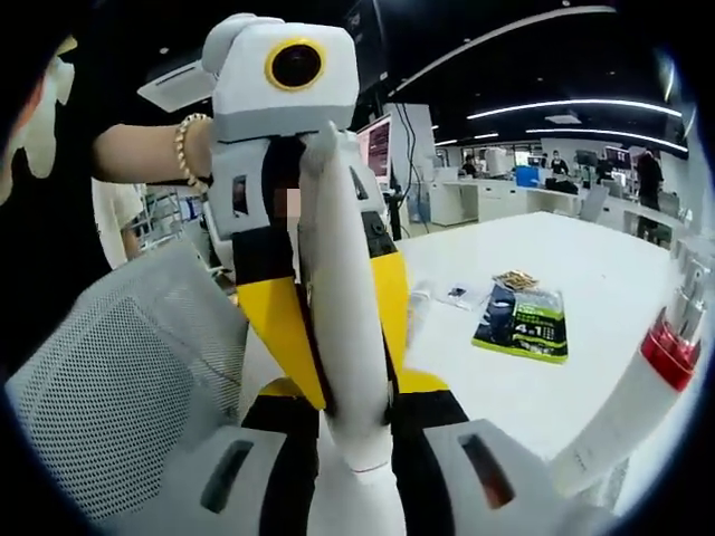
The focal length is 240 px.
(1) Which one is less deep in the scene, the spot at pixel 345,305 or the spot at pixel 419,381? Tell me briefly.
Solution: The spot at pixel 345,305, it seems.
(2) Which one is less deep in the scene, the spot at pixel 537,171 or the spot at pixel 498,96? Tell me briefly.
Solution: The spot at pixel 537,171, it seems.
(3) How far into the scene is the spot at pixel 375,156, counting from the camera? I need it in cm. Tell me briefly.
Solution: 70.7 cm from the camera.
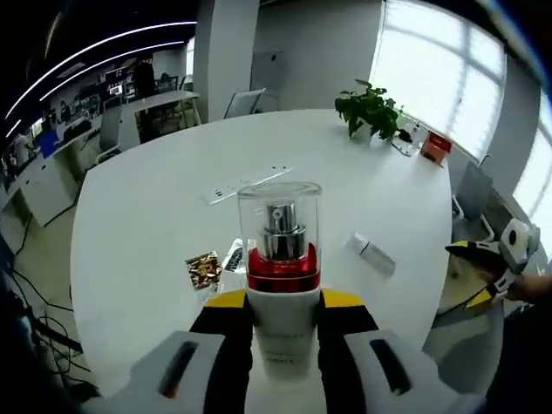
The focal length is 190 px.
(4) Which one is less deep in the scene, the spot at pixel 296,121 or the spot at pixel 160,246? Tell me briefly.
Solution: The spot at pixel 160,246, it seems.
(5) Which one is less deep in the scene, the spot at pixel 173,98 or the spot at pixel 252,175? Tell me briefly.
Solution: The spot at pixel 252,175, it seems.
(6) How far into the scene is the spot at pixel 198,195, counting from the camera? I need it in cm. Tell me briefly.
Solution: 45.5 cm from the camera.
